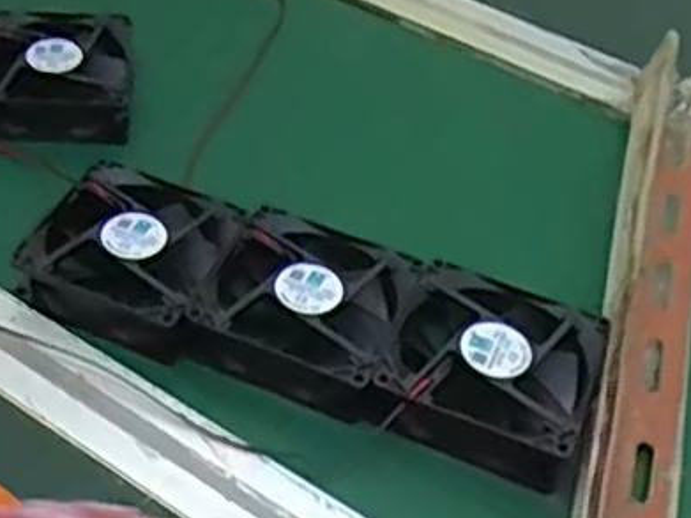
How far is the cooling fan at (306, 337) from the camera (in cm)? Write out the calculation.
Opposite edges: (206, 283), (393, 350)
True size ≈ 8.5 cm
Size in the image = √((393 - 206)² + (350 - 283)²) = 199 px
Focal length ≈ 1080 px
Depth = focal length · true size / size in the image = 1080 · 8.5 / 199 = 46.1 cm
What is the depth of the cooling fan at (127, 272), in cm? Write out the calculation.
Opposite edges: (27, 236), (199, 303)
True size ≈ 8.2 cm
Size in the image = √((199 - 27)² + (303 - 236)²) = 185 px
Depth = focal length · true size / size in the image = 1080 · 8.2 / 185 = 47.9 cm
